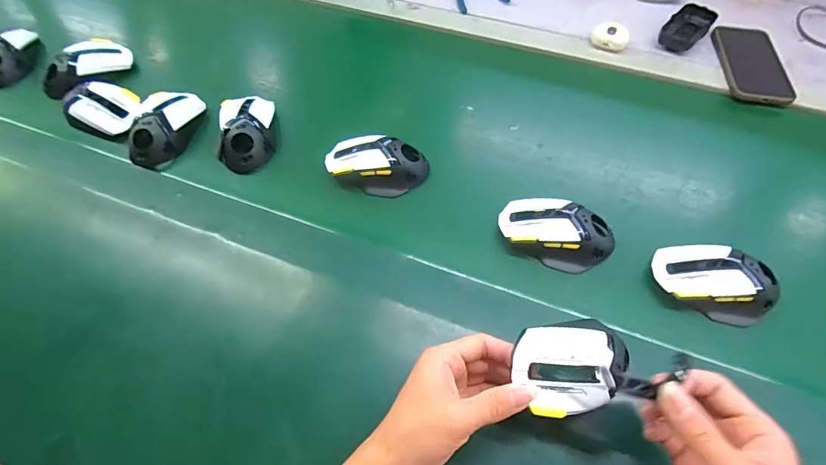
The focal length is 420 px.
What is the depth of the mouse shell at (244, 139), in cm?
53.2
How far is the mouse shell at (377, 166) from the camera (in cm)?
50.0
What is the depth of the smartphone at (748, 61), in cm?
60.7
